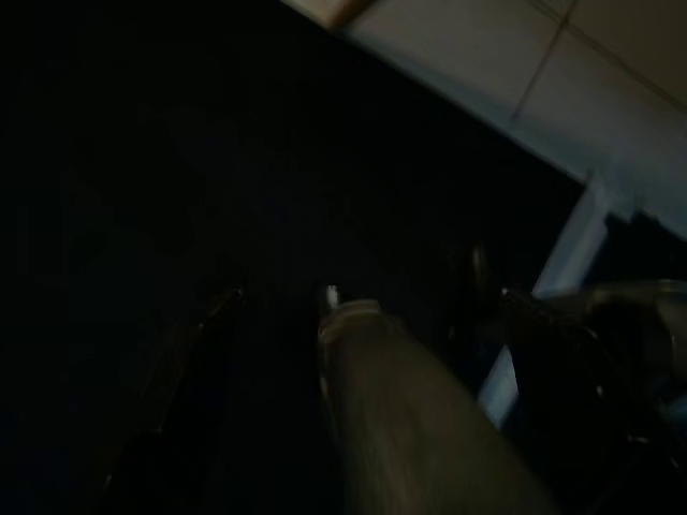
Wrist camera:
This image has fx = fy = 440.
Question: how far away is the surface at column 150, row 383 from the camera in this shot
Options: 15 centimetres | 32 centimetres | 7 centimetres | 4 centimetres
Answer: 7 centimetres

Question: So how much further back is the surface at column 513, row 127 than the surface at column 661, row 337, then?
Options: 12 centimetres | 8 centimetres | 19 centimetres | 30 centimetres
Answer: 30 centimetres

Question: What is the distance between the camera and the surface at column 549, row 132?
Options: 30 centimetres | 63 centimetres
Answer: 63 centimetres

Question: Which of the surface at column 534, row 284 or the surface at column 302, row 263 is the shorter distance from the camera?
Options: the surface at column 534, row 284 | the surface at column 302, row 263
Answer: the surface at column 302, row 263

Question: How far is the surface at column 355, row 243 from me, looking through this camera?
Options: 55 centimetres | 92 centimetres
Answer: 55 centimetres

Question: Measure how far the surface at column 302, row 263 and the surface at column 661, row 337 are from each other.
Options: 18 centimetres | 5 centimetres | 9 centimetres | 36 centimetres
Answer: 36 centimetres

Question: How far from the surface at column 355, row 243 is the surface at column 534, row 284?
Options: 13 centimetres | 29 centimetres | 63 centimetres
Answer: 29 centimetres

